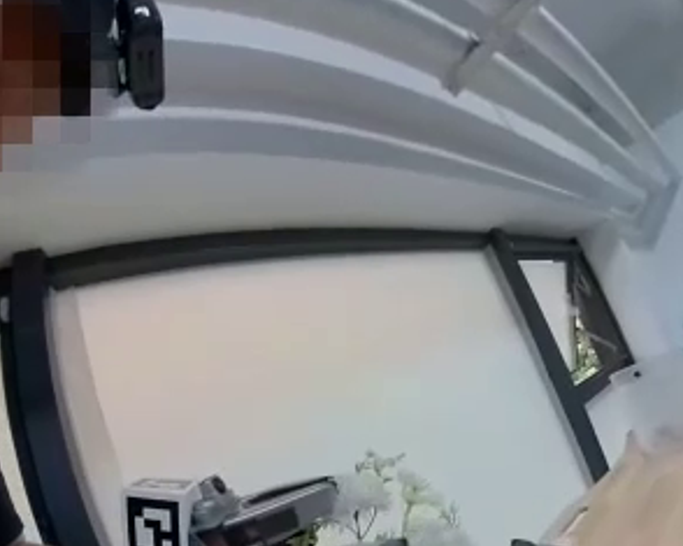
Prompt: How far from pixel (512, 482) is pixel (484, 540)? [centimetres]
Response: 25.6 cm

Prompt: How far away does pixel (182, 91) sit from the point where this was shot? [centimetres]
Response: 85.9 cm

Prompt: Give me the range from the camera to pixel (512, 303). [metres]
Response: 1.469 m

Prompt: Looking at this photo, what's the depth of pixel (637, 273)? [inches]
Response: 64.3 in

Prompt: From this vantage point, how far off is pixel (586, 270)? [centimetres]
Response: 187.9 cm

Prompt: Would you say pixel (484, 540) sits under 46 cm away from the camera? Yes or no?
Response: No

